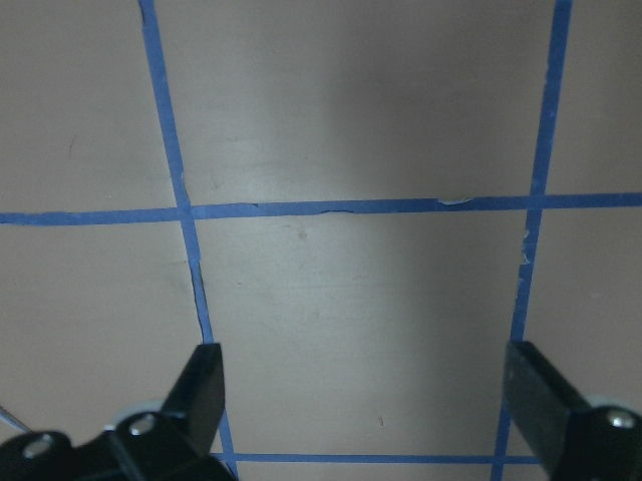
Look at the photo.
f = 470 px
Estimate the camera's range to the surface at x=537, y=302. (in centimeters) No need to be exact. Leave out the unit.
34
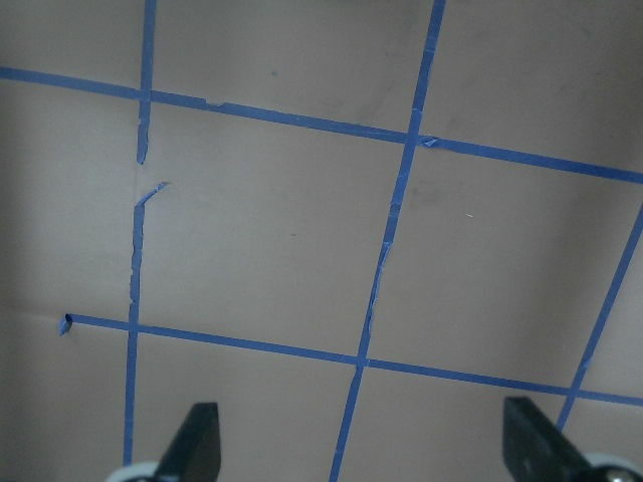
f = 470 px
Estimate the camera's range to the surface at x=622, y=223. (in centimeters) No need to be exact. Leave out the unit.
45
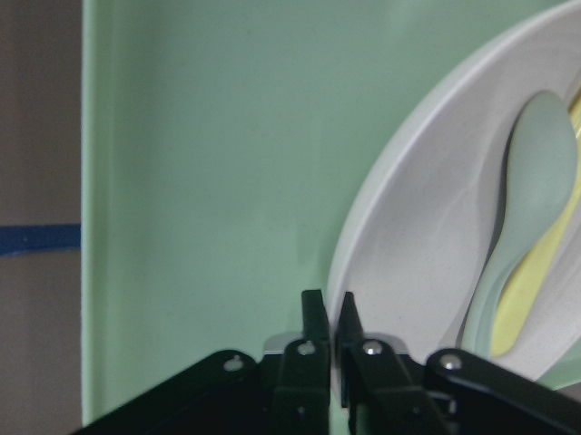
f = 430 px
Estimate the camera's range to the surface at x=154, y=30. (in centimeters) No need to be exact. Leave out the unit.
14
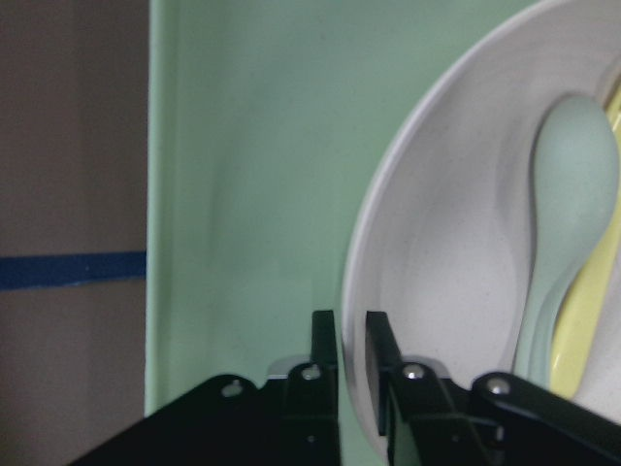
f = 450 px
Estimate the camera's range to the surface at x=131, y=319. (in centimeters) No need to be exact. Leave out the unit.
15
